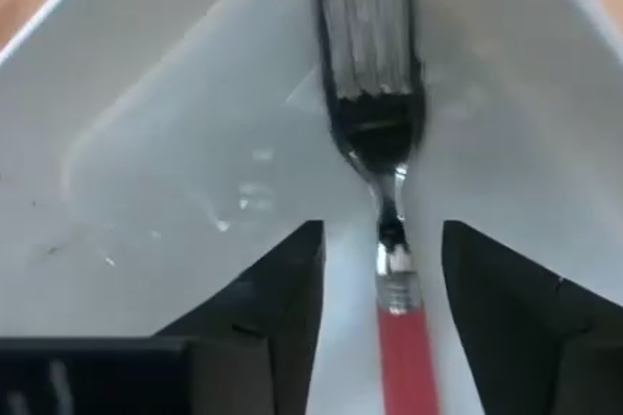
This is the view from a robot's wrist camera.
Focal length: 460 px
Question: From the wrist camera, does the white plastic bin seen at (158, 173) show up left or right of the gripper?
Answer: left

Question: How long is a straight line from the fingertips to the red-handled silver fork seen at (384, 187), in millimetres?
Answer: 23

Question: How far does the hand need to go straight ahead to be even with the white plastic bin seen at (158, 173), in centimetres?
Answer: 2.8

